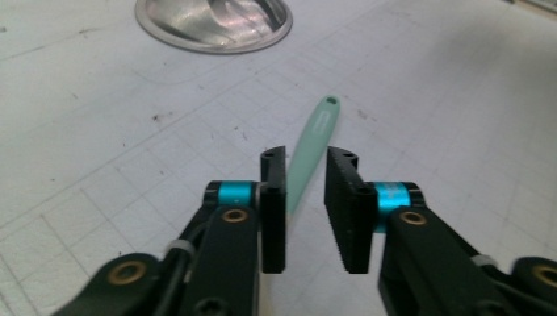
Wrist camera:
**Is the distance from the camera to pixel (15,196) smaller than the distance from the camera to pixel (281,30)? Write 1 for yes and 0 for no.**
1

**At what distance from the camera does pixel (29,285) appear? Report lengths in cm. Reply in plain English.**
The distance from the camera to pixel (29,285) comes out to 12.2 cm.

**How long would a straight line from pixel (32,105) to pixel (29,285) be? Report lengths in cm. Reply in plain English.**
The distance separating pixel (32,105) and pixel (29,285) is roughly 11.6 cm.

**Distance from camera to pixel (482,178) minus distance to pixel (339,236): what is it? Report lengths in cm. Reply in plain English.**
The difference in camera distance, pixel (482,178) minus pixel (339,236), is 10.3 cm.

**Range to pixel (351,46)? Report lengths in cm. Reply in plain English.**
The distance between the lens and pixel (351,46) is 27.5 cm.

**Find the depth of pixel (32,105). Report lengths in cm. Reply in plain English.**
In this image, the depth of pixel (32,105) is roughly 17.9 cm.

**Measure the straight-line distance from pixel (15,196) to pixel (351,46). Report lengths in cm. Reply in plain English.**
A straight line from pixel (15,196) to pixel (351,46) would be 27.4 cm long.

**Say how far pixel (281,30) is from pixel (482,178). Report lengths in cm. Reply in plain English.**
A straight line from pixel (281,30) to pixel (482,178) would be 20.6 cm long.

